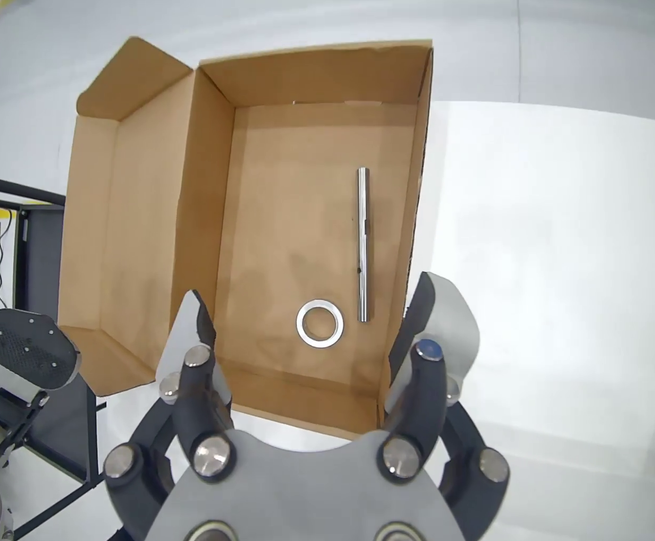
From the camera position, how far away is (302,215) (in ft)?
0.98

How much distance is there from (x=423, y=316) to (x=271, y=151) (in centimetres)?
28.7

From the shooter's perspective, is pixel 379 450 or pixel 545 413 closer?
pixel 379 450

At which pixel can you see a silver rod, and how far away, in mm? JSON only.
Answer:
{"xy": [363, 246], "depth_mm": 261}

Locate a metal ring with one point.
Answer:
[321, 322]

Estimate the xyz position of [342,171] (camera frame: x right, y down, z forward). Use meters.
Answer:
(0.015, -0.107, 0.286)

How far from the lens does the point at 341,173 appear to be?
28.6 cm

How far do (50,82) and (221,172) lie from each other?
187.5 centimetres

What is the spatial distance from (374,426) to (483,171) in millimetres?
258

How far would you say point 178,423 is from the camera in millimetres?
65

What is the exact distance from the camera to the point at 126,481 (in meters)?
0.06

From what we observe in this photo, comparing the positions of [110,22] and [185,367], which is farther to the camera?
[110,22]

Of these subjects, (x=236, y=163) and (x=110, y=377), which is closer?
(x=110, y=377)

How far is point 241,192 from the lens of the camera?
1.026 feet

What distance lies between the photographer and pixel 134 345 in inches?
11.26

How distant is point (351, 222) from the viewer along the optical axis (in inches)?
11.14

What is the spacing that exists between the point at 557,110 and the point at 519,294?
0.18 metres

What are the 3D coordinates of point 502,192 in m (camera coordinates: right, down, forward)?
(0.167, -0.073, 0.247)

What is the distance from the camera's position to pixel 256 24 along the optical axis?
37.22 inches
